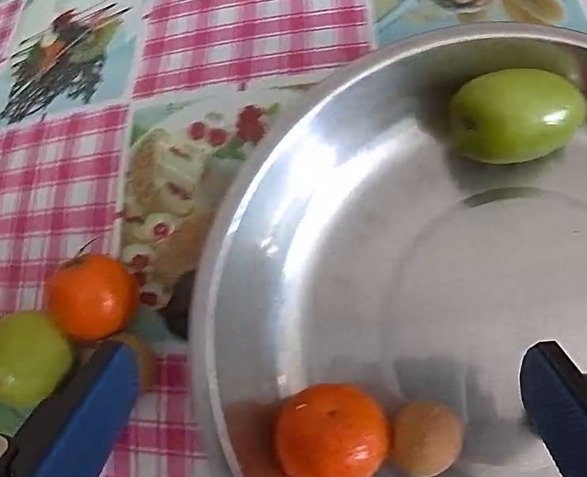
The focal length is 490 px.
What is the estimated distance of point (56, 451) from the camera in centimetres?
7.3

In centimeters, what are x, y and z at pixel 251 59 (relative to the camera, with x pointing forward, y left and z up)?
(22.9, 2.2, 8.9)

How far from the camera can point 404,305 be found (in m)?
0.178

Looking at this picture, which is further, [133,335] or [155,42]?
[155,42]

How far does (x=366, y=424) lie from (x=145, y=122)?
0.571 feet

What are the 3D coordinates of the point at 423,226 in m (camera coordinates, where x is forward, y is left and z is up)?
(0.186, -0.051, 0.004)

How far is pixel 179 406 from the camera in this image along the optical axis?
18.4 cm

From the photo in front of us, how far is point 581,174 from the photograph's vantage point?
0.579 ft

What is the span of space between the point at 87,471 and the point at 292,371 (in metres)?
0.101

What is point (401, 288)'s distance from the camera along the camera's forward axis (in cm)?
18.1

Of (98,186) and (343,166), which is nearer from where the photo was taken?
(343,166)

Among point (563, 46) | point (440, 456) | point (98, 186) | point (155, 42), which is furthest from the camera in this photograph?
point (155, 42)

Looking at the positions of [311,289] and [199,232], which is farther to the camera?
[199,232]

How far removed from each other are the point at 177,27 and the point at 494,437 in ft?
0.835

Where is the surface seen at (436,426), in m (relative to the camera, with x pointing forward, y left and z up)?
(0.143, -0.045, -0.061)

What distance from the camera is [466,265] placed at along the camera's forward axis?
17.8 cm

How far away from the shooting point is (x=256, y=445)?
0.498 feet

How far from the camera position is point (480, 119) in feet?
0.540

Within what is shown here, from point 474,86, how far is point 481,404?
0.119 meters

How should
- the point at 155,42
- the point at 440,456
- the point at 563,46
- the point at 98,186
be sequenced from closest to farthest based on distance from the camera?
the point at 440,456
the point at 563,46
the point at 98,186
the point at 155,42

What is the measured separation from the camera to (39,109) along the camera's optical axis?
0.831 feet

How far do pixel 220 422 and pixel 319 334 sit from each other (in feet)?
0.173

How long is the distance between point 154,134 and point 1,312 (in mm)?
123
